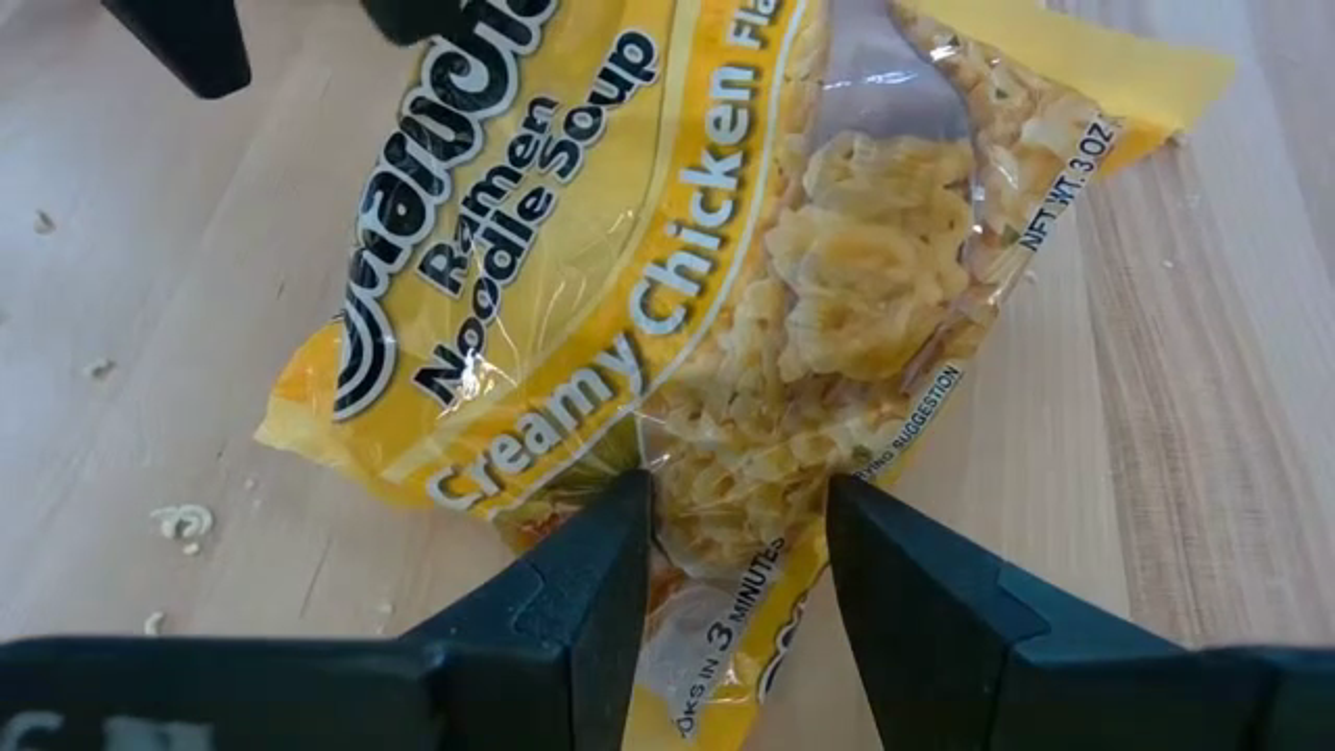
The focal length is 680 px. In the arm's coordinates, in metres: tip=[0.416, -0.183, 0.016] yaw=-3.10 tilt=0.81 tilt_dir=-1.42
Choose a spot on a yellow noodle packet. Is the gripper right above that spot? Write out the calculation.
Yellow noodle packet: at (678, 284)
Spot straight below the gripper: (736, 500)
Gap right in the picture: about -0.006 m
Gap up in the picture: about 0.025 m
Picture right, in the arm's axes = (cos(yaw), sin(yaw)) = (cos(-3.10), sin(-3.10)) = (-0.999, -0.042)
Picture up, in the arm's axes = (-sin(yaw), cos(yaw)) = (0.042, -0.999)
Move = gap right * picture right + gap up * picture up = -0.006 * (-0.999, -0.042) + 0.025 * (0.042, -0.999) = (0.007, -0.025) m
New position = tip + move = (0.416, -0.183) + (0.007, -0.025) = (0.423, -0.208) m
Length of the move = sqrt(0.007^2 + (-0.025)^2) = 0.026 m
Lined up (within 0.02 m)? 0.026 >= 0.02, so no
